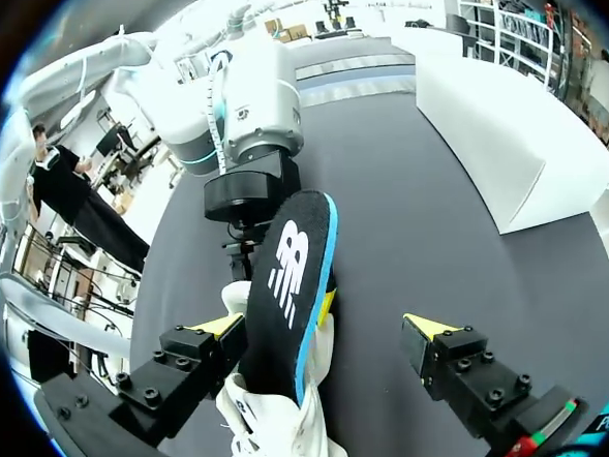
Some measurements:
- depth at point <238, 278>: 24.0 centimetres.
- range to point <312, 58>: 101.3 centimetres.
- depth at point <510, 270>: 17.5 centimetres.
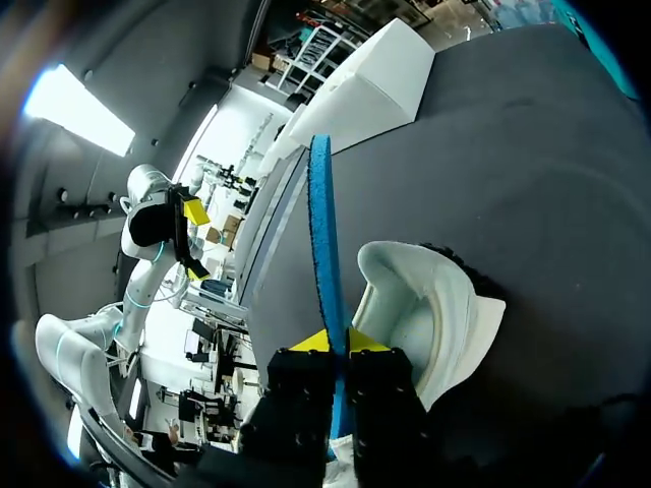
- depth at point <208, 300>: 165.6 centimetres.
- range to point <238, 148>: 383.9 centimetres.
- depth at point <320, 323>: 34.5 centimetres.
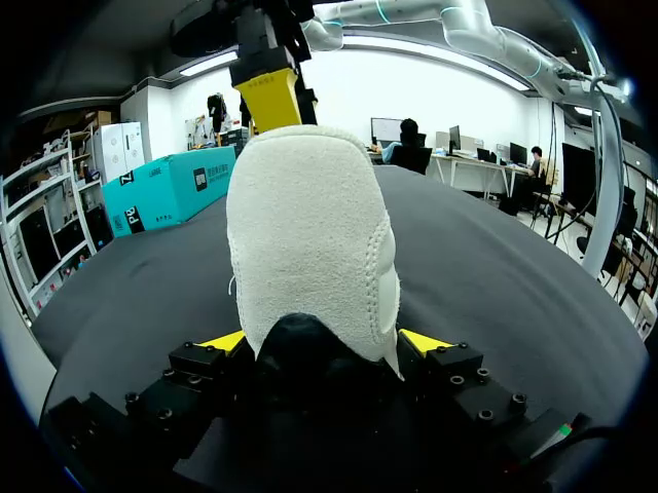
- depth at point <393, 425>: 7.7 centimetres.
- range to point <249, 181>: 6.9 centimetres.
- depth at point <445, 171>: 288.0 centimetres.
